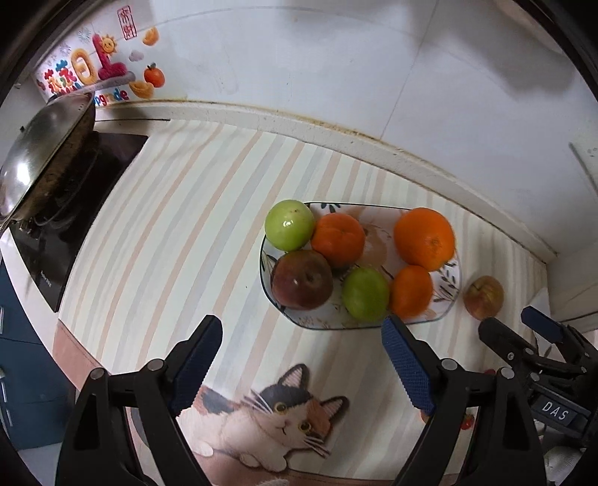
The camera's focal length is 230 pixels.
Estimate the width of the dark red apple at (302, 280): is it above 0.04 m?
Yep.
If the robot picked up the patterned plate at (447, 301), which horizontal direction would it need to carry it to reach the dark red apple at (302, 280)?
Left.
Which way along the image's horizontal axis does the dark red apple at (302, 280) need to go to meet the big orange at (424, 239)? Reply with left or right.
Right.
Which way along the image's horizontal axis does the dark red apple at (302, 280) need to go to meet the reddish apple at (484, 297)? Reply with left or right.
Right.
